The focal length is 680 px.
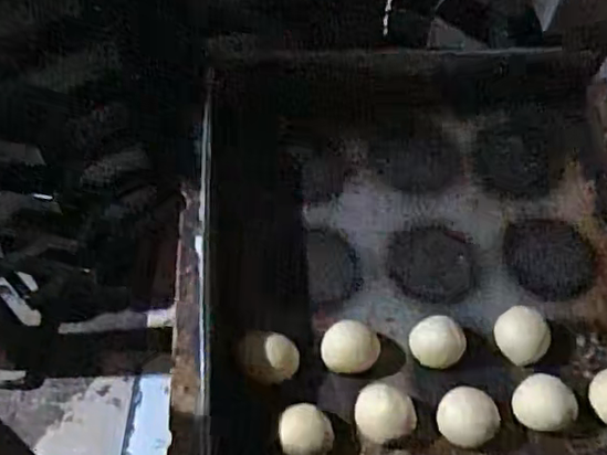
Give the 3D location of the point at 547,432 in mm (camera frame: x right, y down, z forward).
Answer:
(200, 168, 547)

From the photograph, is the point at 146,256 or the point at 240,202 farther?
the point at 146,256

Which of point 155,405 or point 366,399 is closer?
point 366,399

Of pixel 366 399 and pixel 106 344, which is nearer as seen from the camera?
pixel 366 399

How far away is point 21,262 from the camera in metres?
1.475

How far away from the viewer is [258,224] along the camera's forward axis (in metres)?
0.668

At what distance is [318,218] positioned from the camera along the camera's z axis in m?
0.672

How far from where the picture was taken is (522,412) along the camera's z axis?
552mm

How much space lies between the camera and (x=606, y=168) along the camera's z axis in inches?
27.18

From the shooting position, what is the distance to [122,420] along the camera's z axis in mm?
1528

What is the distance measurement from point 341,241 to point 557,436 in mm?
261

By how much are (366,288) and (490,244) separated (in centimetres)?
13.4

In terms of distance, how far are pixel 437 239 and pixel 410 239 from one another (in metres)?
0.027

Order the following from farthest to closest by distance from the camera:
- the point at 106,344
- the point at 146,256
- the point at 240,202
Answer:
the point at 106,344 > the point at 146,256 > the point at 240,202

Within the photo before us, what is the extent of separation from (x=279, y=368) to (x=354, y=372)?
6.5 centimetres

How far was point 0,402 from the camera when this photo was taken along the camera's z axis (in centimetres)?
150.2

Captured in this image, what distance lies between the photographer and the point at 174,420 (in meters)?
0.565

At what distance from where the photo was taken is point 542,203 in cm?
68.4

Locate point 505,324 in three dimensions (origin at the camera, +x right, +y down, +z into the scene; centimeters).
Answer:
(17.8, 8.5, 58.9)

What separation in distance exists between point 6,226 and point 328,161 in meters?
0.936

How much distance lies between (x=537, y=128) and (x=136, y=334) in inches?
47.94

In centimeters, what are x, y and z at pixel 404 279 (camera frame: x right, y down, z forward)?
(9.6, 5.0, 64.0)

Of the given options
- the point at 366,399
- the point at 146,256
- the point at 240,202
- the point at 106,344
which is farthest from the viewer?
the point at 106,344
